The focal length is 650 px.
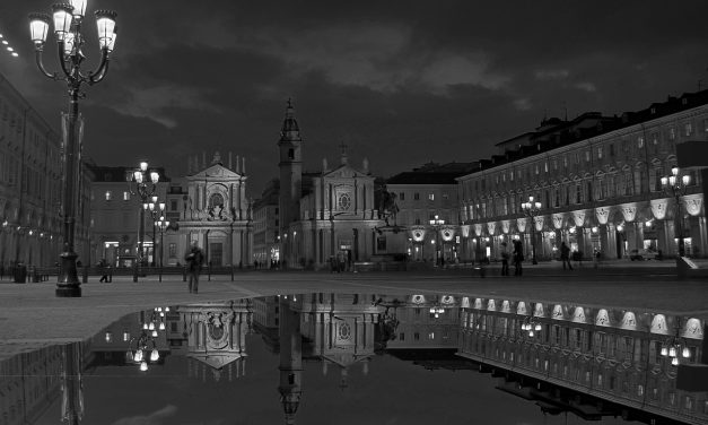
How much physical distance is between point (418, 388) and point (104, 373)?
2774mm

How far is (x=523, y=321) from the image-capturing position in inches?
400

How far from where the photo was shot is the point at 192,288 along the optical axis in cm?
2388

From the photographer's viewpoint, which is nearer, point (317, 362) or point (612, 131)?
point (317, 362)

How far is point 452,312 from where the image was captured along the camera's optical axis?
12.2m

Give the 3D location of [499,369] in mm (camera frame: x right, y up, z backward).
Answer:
(1264, -1357, -5629)

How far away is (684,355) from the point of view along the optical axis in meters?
6.38

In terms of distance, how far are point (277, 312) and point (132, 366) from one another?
663 cm

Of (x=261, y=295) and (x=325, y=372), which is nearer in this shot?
(x=325, y=372)

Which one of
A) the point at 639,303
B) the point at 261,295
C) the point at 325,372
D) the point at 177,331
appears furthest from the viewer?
the point at 261,295

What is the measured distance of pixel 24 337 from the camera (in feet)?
28.0

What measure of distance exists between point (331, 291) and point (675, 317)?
1334 centimetres

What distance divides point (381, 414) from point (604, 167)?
69.9 m

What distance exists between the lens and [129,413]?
13.4ft

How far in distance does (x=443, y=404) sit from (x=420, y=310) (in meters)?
8.66

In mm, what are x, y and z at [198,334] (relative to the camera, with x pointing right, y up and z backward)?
(-2134, -1663, -8883)

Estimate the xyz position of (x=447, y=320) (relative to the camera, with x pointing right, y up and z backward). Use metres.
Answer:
(1.52, -1.75, -10.53)

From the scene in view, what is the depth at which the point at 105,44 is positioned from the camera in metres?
18.9

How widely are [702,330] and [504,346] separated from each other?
3320mm

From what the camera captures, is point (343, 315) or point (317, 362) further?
point (343, 315)

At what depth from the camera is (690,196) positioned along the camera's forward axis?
5631cm

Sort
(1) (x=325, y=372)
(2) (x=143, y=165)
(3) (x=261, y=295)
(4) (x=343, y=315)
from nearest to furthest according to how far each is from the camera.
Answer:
(1) (x=325, y=372), (4) (x=343, y=315), (3) (x=261, y=295), (2) (x=143, y=165)

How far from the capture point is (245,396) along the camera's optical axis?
14.8ft
